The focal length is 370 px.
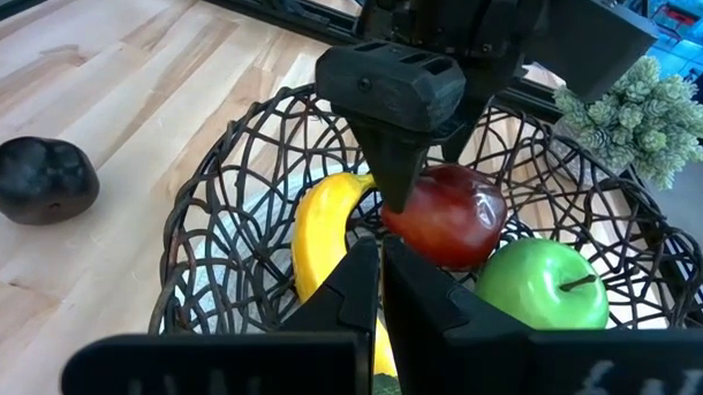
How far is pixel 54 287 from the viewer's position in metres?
0.227

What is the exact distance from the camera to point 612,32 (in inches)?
6.25

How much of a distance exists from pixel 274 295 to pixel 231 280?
3.2cm

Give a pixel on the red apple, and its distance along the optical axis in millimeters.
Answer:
(452, 213), 245 millimeters

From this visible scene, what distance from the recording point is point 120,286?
238 millimetres

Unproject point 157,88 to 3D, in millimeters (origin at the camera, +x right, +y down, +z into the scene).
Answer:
(-192, -108, 368)

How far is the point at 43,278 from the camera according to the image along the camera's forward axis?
22.8 centimetres

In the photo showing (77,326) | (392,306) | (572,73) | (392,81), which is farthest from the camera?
(77,326)

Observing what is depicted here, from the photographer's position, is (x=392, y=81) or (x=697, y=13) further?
(x=697, y=13)

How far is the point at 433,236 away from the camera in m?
0.246

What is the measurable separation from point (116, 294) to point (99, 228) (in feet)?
0.178

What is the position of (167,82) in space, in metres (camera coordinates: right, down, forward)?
(-0.186, -0.117, 0.377)

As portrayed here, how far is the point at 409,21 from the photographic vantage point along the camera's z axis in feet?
0.621

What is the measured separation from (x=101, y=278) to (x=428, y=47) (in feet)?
0.789

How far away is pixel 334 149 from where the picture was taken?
34.7 centimetres

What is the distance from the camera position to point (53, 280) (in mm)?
229

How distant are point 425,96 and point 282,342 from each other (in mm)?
116

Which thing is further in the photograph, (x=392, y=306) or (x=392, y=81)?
(x=392, y=81)
